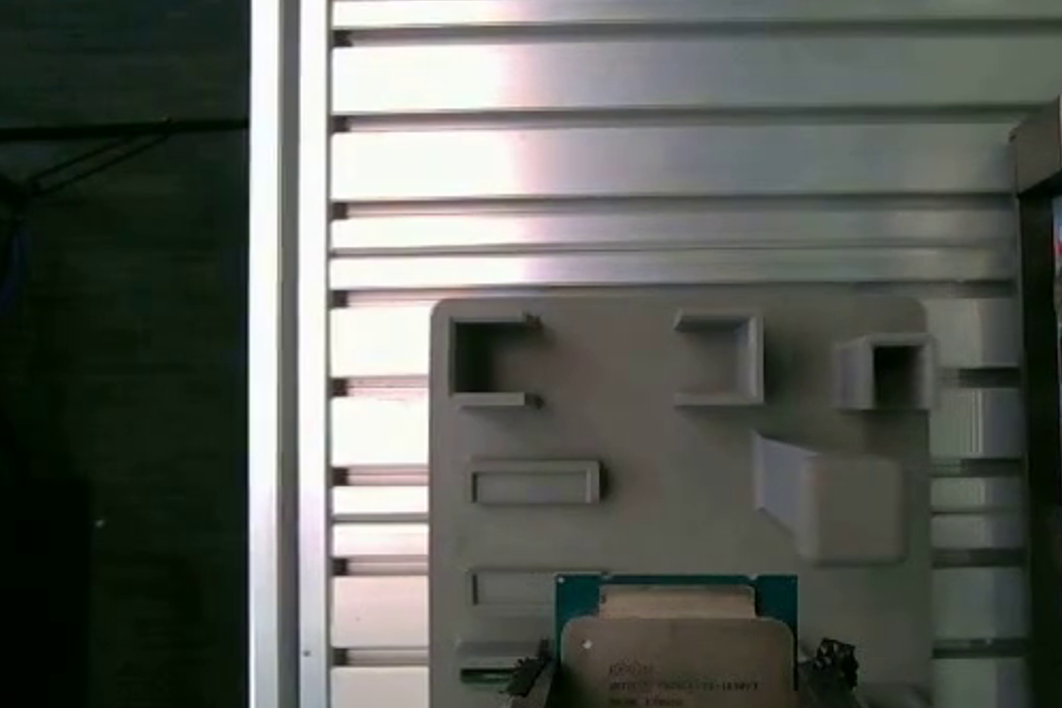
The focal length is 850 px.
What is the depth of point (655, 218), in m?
0.379
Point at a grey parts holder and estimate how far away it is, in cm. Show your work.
Location: (694, 444)
Endpoints: (432, 512), (929, 507)
Size in pixels = √((929 − 432)² + (512 − 507)²) = 497 px
Real size ≈ 21.6 cm
Depth = focal length × real size ÷ size in pixels = 850 × 21.6 ÷ 497 = 36.9 cm
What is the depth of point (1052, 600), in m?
0.353
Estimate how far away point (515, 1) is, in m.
0.384
